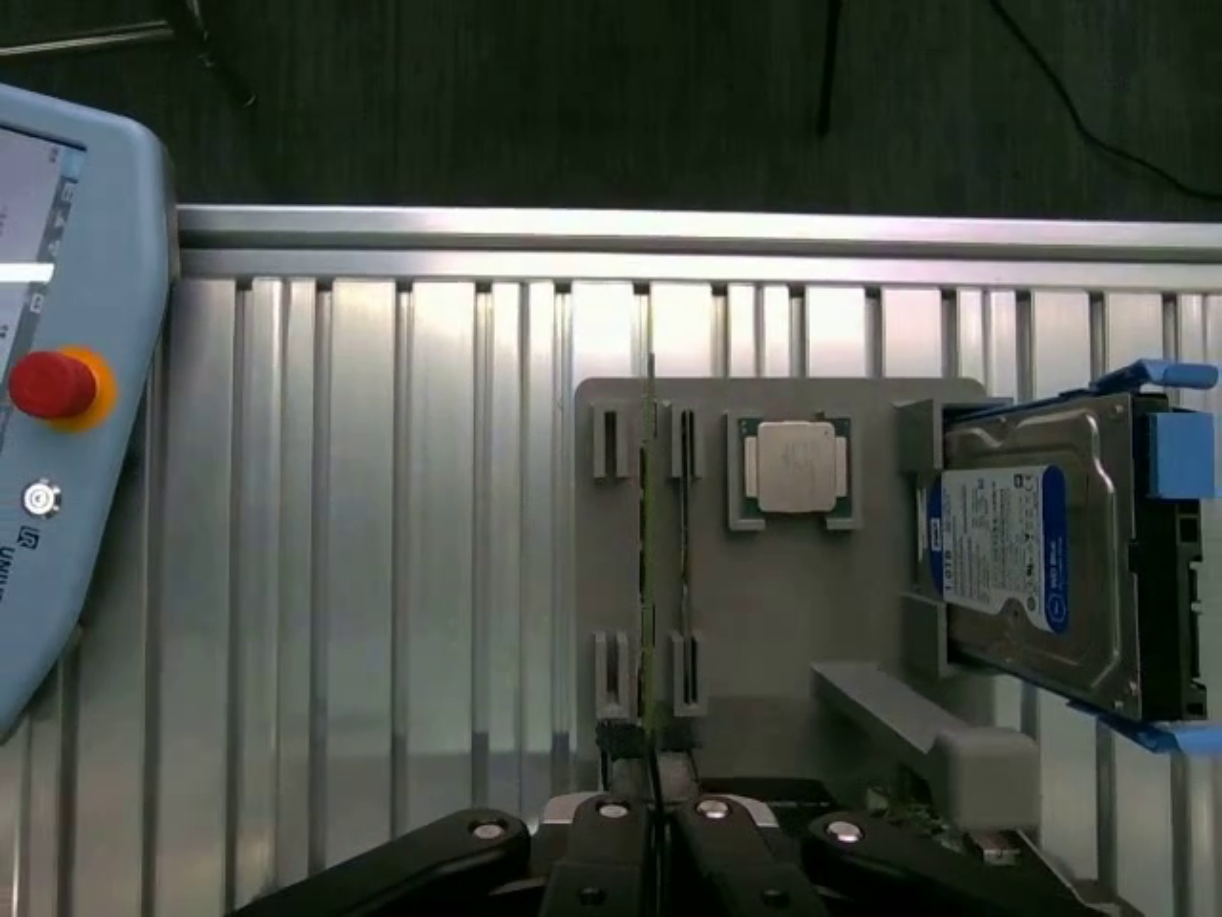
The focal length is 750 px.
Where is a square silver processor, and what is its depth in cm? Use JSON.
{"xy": [797, 467], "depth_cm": 35.9}
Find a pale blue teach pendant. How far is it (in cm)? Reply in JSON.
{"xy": [56, 383], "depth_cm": 30.9}
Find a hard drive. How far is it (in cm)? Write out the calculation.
Position in the image: (1030, 553)
Opposite edges: (1054, 401), (1064, 695)
Span in the image = sqrt((1064 - 1054)^2 + (695 - 401)^2) = 294 px
Physical span ≈ 10.3 cm
Depth = focal length * physical span / span in the image = 750 * 10.3 / 294 = 26.3 cm
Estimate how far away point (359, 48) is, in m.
1.24
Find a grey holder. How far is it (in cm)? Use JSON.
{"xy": [764, 648], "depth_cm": 36.9}
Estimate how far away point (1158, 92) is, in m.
1.31
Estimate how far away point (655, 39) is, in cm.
126.2
